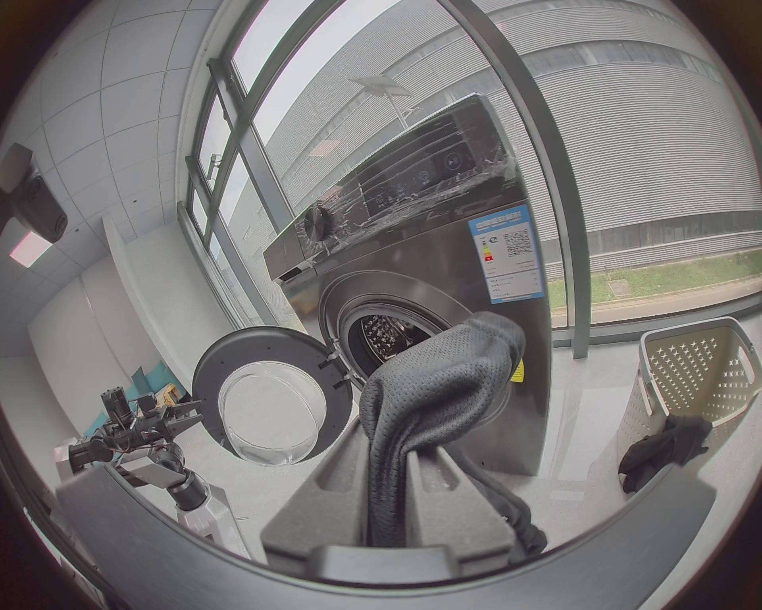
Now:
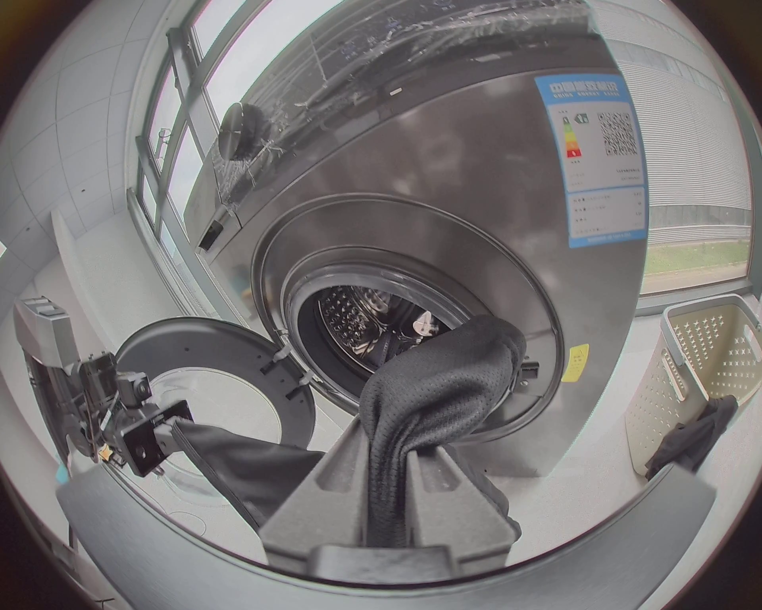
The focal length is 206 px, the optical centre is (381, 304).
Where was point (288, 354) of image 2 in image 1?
[337, 356]
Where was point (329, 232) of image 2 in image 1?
[372, 286]
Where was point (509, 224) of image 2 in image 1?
[459, 292]
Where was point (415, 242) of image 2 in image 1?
[416, 296]
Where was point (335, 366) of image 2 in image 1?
[370, 367]
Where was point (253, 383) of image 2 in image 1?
[311, 374]
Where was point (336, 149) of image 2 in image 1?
[376, 250]
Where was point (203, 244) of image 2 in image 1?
[282, 277]
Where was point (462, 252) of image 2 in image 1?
[439, 303]
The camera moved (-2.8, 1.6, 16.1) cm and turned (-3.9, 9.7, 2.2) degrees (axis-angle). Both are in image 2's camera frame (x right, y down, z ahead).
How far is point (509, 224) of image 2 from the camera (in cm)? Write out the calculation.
Same point in image 1: (459, 292)
Lens distortion: too large to triangulate
Estimated depth ≈ 11.9 cm
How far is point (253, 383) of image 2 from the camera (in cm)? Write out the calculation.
Same point in image 1: (311, 374)
Lens distortion: too large to triangulate
Estimated depth ≈ 33.4 cm
